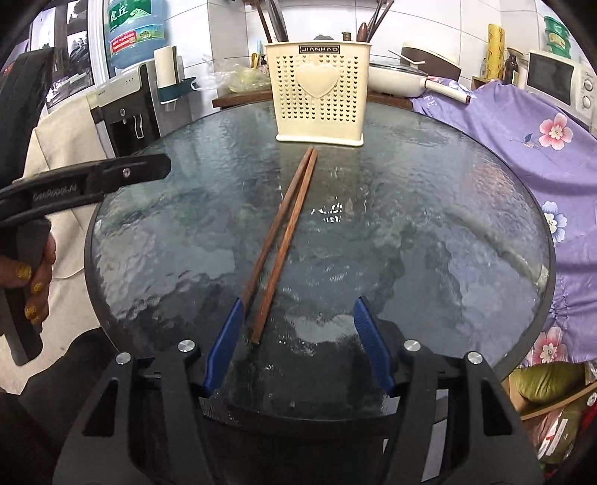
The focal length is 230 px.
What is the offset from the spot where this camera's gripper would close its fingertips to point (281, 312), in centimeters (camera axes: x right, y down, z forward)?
(-1.1, 0.8, 0.9)

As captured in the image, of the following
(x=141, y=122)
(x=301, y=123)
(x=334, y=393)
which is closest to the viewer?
(x=334, y=393)

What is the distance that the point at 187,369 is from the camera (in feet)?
0.206

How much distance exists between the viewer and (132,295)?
0.481 ft

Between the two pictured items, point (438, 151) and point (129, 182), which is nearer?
point (129, 182)

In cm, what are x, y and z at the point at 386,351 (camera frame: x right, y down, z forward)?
(3.3, 4.1, 7.3)

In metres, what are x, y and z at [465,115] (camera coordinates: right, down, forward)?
(0.591, -0.442, 0.555)

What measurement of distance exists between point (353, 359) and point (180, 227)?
0.187 metres

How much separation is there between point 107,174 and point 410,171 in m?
0.307

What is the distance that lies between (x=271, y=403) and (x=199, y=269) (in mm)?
111

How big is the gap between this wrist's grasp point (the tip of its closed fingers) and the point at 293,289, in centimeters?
2.1

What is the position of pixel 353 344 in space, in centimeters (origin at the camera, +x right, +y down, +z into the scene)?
(3.2, 6.0, 12.1)

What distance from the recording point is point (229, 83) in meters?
0.751

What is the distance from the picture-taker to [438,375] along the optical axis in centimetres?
5.4

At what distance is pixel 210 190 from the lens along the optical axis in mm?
245

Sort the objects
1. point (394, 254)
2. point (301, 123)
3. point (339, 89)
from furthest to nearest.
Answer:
point (301, 123) > point (339, 89) > point (394, 254)

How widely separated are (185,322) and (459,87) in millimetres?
1011

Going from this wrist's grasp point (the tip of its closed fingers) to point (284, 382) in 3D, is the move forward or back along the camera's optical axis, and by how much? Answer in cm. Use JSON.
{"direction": "back", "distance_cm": 2.3}

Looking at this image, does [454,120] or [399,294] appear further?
[454,120]

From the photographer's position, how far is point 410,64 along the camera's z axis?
63.4 cm

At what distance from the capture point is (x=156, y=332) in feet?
0.413

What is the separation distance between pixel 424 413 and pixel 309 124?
1.130ft

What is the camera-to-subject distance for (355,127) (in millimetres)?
295

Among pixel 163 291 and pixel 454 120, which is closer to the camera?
pixel 163 291

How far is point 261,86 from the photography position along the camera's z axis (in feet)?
2.579

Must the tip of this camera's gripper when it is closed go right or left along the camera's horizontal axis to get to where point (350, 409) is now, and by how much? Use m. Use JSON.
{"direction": "right", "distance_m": 0.026}

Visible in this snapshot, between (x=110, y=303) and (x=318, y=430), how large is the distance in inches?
7.15
